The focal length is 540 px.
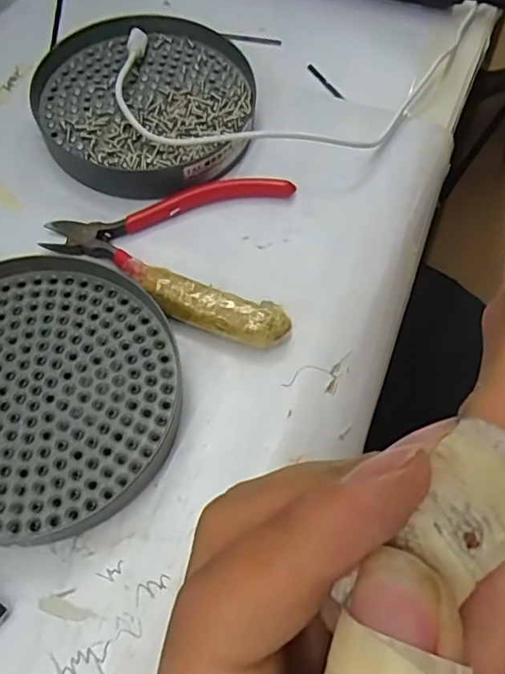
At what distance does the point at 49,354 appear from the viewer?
0.22m

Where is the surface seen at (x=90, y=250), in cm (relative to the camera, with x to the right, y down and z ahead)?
(-7.5, -4.0, 24.9)

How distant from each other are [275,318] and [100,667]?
140 millimetres

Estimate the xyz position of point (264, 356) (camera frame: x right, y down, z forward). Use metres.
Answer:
(0.005, 0.009, 0.234)

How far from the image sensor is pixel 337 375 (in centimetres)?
23.2

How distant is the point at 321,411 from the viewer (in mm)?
224

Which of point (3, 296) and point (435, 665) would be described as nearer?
point (435, 665)

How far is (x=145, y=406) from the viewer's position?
0.21 meters

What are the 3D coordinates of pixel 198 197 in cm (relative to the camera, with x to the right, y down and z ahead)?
(-2.7, -6.9, 26.6)

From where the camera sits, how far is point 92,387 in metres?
0.21

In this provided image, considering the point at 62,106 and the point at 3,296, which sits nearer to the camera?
the point at 3,296

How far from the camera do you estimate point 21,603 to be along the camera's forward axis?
0.622 feet

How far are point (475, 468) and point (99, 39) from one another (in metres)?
0.32

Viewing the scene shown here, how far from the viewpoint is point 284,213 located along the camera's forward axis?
0.27m

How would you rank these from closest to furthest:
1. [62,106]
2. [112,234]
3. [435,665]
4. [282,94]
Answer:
[435,665] < [112,234] < [62,106] < [282,94]

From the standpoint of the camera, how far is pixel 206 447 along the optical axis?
0.22 meters

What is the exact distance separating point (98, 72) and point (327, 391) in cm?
21.5

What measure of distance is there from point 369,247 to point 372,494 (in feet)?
0.65

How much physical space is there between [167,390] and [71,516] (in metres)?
0.06

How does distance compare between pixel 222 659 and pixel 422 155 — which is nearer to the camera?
pixel 222 659

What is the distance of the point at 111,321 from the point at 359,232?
128 millimetres

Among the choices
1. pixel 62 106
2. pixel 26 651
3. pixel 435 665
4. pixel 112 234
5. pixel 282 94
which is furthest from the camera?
pixel 282 94

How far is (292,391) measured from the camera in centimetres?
22.6
